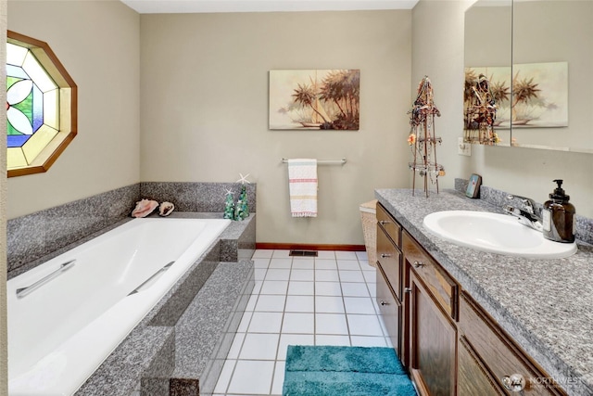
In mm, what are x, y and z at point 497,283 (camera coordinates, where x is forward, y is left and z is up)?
(921, -495, -210)

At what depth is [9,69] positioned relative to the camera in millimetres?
2230

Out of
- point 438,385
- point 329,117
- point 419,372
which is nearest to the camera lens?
point 438,385

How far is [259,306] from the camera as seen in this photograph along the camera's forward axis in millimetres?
2619

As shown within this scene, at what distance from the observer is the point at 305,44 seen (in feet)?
12.3

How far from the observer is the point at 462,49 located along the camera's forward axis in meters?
2.44

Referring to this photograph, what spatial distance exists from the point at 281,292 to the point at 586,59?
7.45ft

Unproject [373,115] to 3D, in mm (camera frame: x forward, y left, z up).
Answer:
(3770, -782, 833)

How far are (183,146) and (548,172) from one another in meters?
3.22

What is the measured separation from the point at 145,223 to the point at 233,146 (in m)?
1.17

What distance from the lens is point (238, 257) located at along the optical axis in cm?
296

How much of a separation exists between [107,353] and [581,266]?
1.48 meters

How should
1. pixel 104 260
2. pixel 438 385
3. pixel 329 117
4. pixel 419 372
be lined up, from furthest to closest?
pixel 329 117 → pixel 104 260 → pixel 419 372 → pixel 438 385

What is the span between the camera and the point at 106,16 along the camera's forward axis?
3.16 meters

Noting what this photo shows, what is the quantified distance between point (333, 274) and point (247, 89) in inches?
79.7

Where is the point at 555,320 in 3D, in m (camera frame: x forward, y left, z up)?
(0.74, -0.51, -0.24)

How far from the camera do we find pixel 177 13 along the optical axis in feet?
12.3

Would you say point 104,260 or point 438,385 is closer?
point 438,385

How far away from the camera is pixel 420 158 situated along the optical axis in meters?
3.43

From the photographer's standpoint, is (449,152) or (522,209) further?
(449,152)

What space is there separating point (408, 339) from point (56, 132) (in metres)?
2.63

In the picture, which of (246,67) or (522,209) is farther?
(246,67)

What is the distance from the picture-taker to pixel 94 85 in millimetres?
2996
